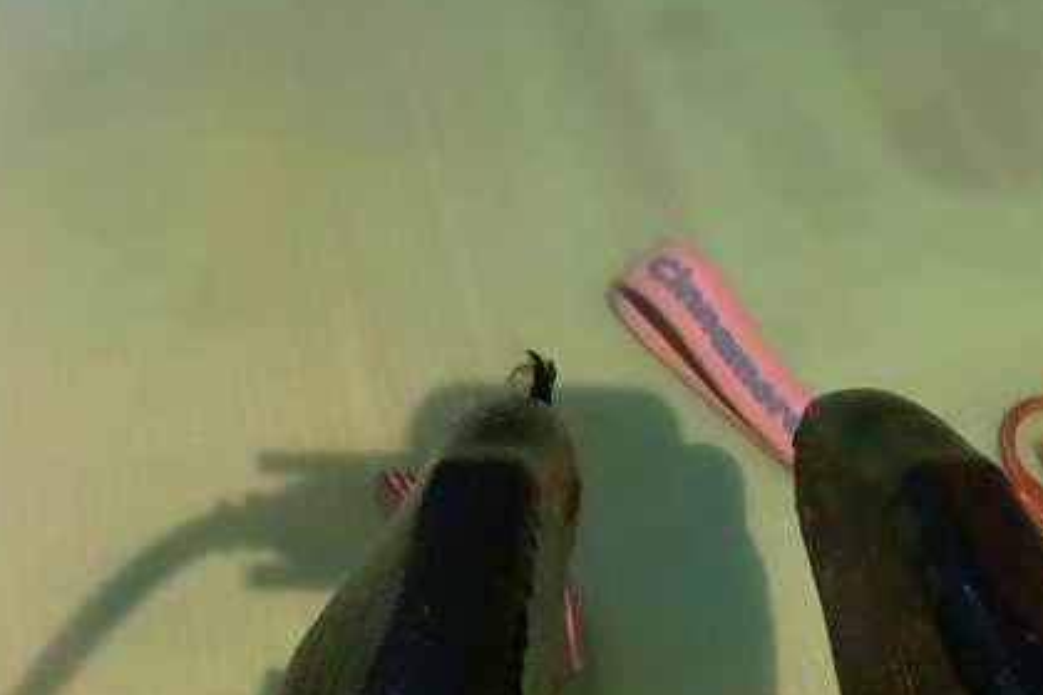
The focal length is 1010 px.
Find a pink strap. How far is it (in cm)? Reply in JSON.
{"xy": [716, 343], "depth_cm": 19.1}
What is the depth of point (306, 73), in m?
0.233
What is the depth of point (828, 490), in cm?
9.2
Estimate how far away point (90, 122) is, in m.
0.221
